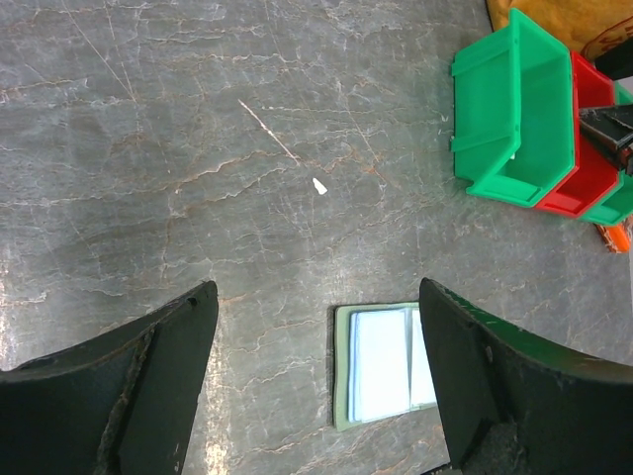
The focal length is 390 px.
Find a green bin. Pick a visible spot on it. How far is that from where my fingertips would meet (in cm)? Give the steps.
Where the fingertips would meet: pixel (317, 289), depth ~ 14.9 cm
Green bin: pixel (512, 142), depth ~ 36.6 cm
Ahead = object depth - fingertip depth = 36.6 - 14.9 = 21.7 cm
Right of the fingertips ~ 18.3 cm
Down from the fingertips ~ -11.1 cm
Straight-line distance = sqrt(ahead**2 + right**2 + down**2) = sqrt(21.7**2 + 18.3**2 + (-11.1)**2) = 30.5 cm
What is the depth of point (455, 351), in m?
0.109
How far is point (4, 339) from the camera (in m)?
0.212
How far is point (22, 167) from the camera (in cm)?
22.1
